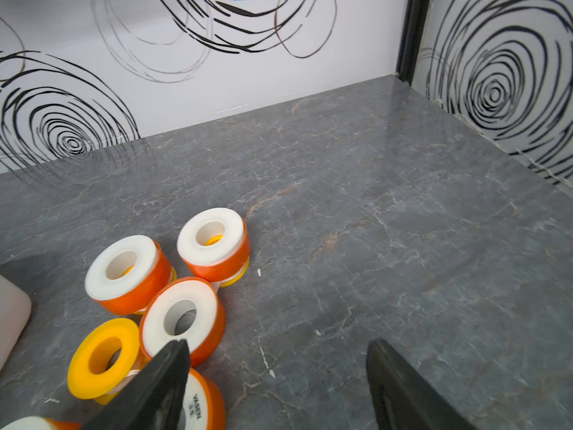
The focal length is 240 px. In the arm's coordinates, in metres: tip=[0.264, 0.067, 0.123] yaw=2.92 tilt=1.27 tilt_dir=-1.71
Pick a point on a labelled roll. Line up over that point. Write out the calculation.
Labelled roll: at (187, 294)
Spot straight below the gripper: (314, 409)
Offset right in the image ≈ -0.109 m
Offset up in the image ≈ 0.080 m
Image right, in the arm's axes = (cos(yaw), sin(yaw)) = (cos(2.92), sin(2.92)) = (-0.976, 0.220)
Image up, in the arm's axes = (-sin(yaw), cos(yaw)) = (-0.220, -0.976)
Move = offset right × image right + offset up × image up = -0.109 × (-0.976, 0.220) + 0.080 × (-0.220, -0.976) = (0.089, -0.102) m
New position = tip + move = (0.264, 0.067) + (0.089, -0.102) = (0.353, -0.035) m
Length of the move = √(0.089² + (-0.102)²) = 0.135 m
Lined up already (within 0.02 m)? 0.135 ≥ 0.02, so no
